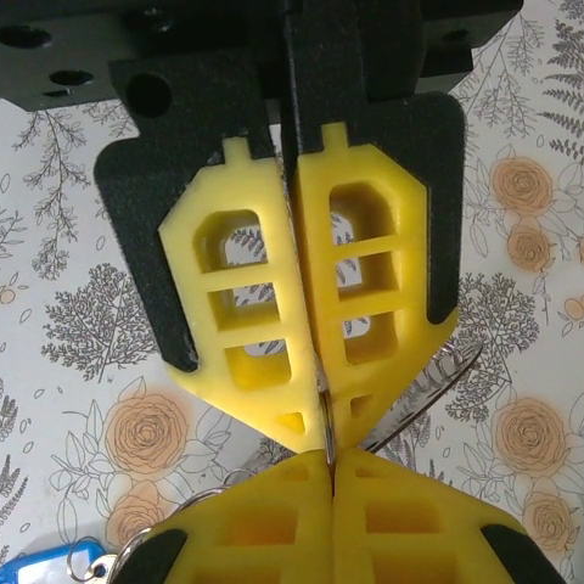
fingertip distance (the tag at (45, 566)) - 190 mm
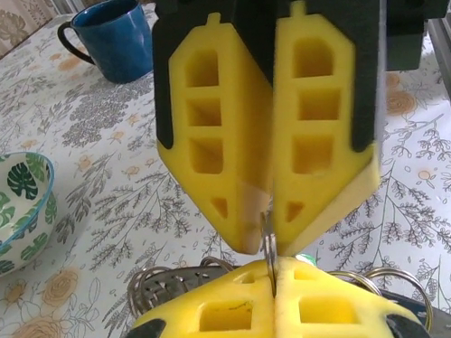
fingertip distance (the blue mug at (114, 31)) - 420 mm
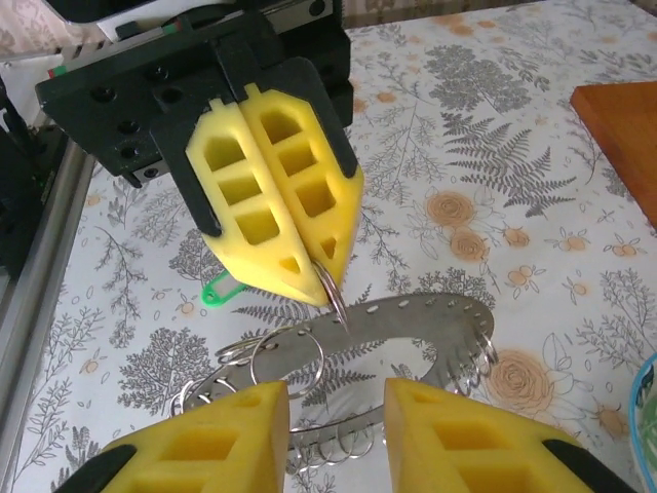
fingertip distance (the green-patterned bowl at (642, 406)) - 179 mm
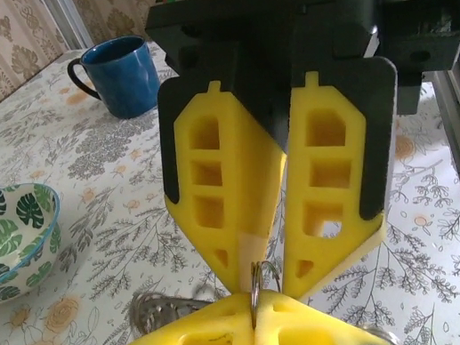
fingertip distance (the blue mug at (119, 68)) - 417 mm
